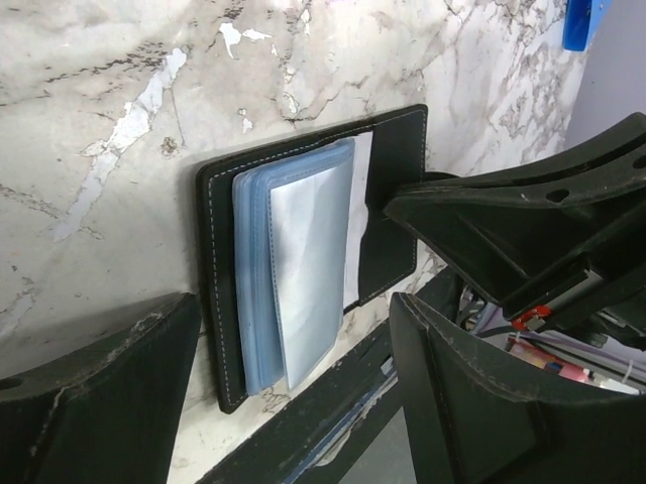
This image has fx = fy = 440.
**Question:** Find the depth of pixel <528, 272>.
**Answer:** About 217 millimetres.

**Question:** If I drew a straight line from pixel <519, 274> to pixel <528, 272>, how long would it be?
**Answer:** About 6 millimetres.

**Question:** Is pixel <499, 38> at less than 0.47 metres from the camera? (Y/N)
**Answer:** Y.

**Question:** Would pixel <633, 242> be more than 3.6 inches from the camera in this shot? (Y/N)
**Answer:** Y.

